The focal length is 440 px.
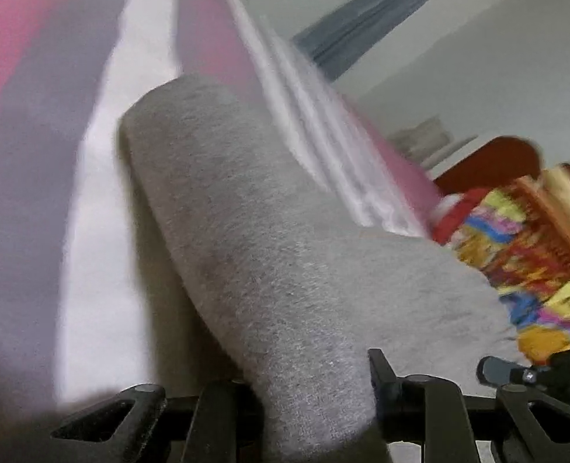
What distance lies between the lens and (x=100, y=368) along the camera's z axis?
10.8 cm

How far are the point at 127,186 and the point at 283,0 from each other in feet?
5.584

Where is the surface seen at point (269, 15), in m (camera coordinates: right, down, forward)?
(-0.080, -0.880, 1.636)

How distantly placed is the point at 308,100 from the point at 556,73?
139.9 centimetres

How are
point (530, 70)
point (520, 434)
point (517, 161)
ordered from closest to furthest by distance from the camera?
point (520, 434)
point (517, 161)
point (530, 70)

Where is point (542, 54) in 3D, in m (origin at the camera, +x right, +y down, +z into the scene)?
(1.075, -0.782, 1.531)

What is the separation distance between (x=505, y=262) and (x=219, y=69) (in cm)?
71.6

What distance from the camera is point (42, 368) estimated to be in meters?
0.093

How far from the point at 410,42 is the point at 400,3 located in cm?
30.9

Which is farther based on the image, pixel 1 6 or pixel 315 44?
pixel 315 44

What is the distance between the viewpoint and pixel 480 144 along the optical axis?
1.494 meters

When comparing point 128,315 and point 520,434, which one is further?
point 128,315

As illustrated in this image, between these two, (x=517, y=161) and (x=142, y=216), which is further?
(x=517, y=161)

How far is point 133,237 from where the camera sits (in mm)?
152

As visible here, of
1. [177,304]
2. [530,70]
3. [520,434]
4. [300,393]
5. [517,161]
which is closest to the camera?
[520,434]

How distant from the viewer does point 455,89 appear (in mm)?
1775

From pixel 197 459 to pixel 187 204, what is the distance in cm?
8.2

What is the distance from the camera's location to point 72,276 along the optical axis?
0.119m

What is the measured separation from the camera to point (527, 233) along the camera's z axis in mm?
841

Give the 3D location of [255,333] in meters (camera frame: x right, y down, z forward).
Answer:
(-0.008, 0.025, 0.107)

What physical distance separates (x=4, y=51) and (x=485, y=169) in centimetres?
147.3

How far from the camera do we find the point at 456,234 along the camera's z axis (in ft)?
2.974

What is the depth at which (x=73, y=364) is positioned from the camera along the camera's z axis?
0.333ft
